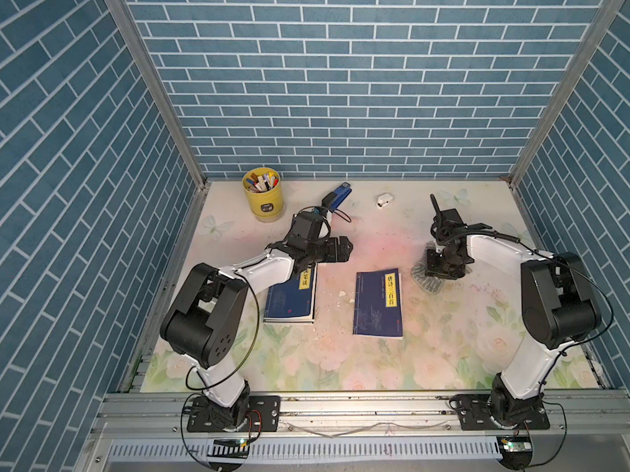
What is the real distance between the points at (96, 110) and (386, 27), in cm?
72.0
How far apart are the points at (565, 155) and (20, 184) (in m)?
1.307
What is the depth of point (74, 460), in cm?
69.1
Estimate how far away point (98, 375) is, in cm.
75.2
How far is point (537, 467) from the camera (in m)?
0.690
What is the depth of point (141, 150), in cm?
91.1
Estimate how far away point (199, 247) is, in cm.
105.7
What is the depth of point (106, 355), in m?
0.778
